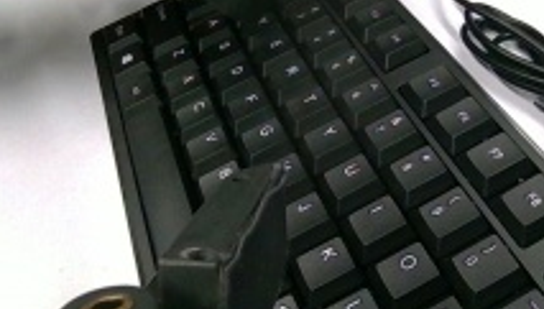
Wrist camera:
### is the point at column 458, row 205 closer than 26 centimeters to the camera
yes

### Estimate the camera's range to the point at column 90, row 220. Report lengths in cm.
22.8 centimeters

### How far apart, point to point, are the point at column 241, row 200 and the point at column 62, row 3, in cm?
29.8 centimeters

